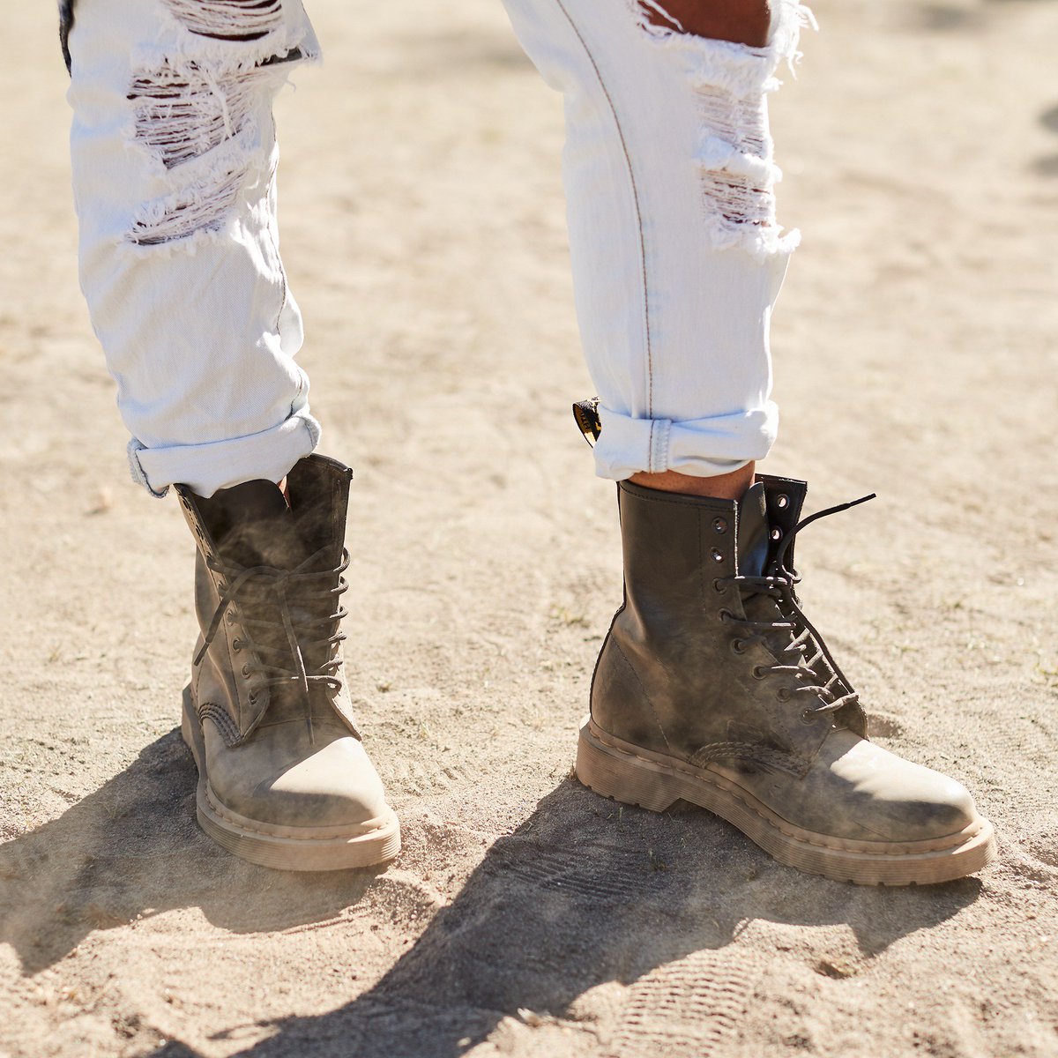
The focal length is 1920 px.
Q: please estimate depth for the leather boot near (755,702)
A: 1.26 m
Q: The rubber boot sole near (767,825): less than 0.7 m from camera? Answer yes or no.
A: No
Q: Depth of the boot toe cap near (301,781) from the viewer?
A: 1.25 m
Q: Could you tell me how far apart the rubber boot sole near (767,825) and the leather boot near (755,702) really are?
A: 0.08 m
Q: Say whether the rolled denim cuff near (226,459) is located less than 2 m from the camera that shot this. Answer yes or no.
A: Yes
